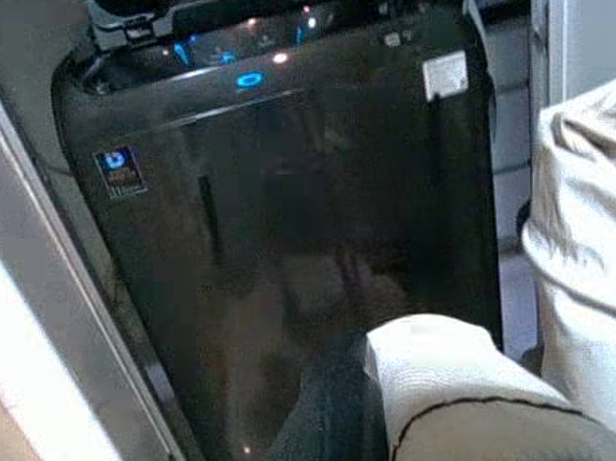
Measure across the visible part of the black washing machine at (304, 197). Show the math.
Actual span ≈ 51.7 cm
Endpoints: (124, 281), (488, 112)
Span in the image = sqrt((488 - 124)^2 + (281 - 112)^2) = 401 px
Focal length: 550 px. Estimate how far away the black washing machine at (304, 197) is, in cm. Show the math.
Depth = focal length * actual span / span in the image = 550 * 51.7 / 401 = 70.9 cm
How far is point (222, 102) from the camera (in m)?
0.616
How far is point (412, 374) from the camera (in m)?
0.080
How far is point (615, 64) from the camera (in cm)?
57.0
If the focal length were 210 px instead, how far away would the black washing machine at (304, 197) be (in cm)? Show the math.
Depth = focal length * actual span / span in the image = 210 * 51.7 / 401 = 27.1 cm
